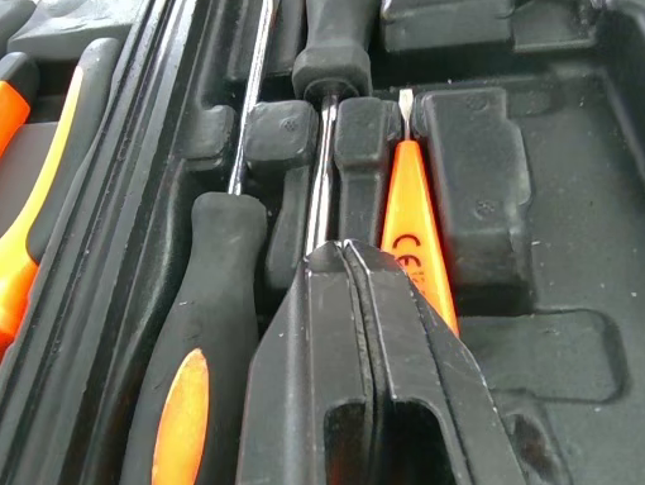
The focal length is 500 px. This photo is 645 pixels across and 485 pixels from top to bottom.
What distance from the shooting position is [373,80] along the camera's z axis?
5.73 inches

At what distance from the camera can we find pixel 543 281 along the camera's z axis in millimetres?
111

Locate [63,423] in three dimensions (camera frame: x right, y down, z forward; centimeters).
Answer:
(-4.7, 3.3, 9.0)

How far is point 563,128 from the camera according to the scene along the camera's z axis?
12.8cm

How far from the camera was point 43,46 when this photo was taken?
15.6 centimetres

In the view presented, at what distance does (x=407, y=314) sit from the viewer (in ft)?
0.233

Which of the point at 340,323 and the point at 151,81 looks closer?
the point at 340,323

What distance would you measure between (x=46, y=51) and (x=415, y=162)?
126mm

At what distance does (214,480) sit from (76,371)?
0.034 m

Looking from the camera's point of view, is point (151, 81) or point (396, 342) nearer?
point (396, 342)

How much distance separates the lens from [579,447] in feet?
0.315

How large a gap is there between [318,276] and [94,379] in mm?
48

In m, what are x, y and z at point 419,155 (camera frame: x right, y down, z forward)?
(0.022, -0.020, 0.116)

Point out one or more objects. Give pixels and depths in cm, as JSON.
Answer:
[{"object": "slim orange tester screwdriver", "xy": [411, 224], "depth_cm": 10.6}]

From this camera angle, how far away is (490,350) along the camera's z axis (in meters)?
0.106

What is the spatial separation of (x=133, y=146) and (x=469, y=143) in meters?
0.081

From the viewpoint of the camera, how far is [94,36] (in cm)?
15.5

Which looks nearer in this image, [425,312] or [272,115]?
[425,312]
